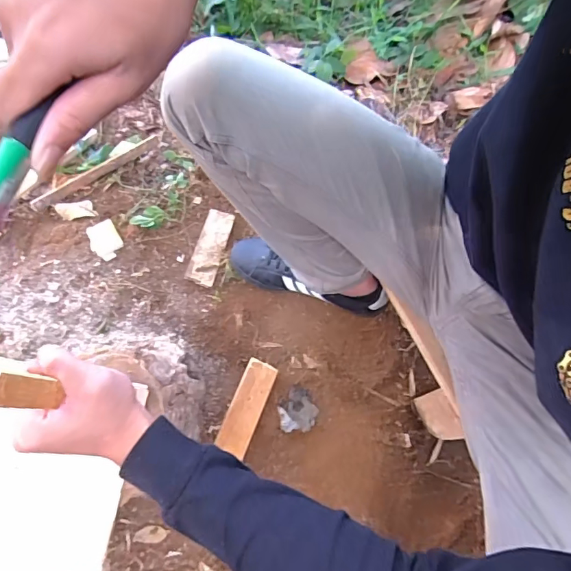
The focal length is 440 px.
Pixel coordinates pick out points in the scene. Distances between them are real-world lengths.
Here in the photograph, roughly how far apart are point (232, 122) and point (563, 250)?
0.943 feet

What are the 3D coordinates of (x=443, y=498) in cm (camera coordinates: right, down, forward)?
(22.4, 30.2, 74.3)

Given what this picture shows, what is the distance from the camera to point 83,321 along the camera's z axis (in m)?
0.70

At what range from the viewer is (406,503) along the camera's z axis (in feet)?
2.37

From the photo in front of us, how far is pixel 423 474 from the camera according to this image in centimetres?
73.0

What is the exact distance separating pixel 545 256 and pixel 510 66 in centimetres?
100.9

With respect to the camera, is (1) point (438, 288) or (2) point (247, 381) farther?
(2) point (247, 381)

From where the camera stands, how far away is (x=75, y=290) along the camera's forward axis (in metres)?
0.72

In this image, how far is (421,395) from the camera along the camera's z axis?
0.75 metres

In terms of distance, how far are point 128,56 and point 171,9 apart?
0.101ft

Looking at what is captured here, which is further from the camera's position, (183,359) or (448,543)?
(448,543)

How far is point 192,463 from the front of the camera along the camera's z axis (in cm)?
35.3

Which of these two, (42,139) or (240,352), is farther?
(240,352)

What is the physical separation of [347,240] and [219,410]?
1.096ft

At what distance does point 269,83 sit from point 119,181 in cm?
56.8

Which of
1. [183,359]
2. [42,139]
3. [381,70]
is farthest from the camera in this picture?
[381,70]

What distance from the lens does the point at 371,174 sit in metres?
0.49

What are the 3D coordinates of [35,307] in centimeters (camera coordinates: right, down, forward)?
(-41.6, 3.5, 70.1)

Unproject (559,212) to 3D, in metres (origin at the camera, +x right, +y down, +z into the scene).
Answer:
(0.159, -0.046, 0.279)

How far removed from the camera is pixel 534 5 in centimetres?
112.8

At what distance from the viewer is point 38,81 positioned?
0.548 feet

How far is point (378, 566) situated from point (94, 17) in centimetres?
39.1

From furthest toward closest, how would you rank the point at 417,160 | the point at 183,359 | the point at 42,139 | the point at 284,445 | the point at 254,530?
the point at 284,445 > the point at 183,359 > the point at 417,160 > the point at 254,530 > the point at 42,139
